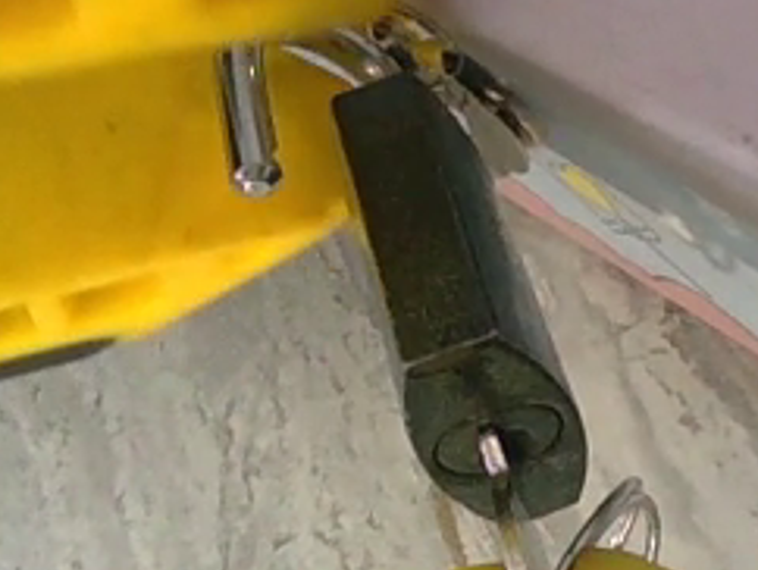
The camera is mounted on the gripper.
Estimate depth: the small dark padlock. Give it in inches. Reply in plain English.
The distance from the camera to the small dark padlock is 3.4 inches.
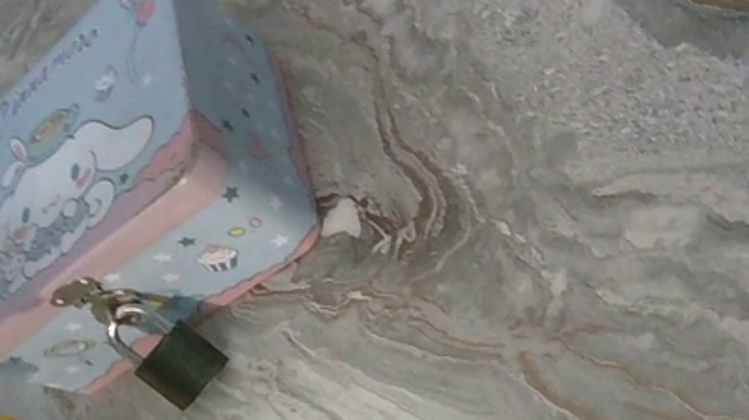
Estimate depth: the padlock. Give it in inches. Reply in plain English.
The distance from the camera to the padlock is 12.1 inches.
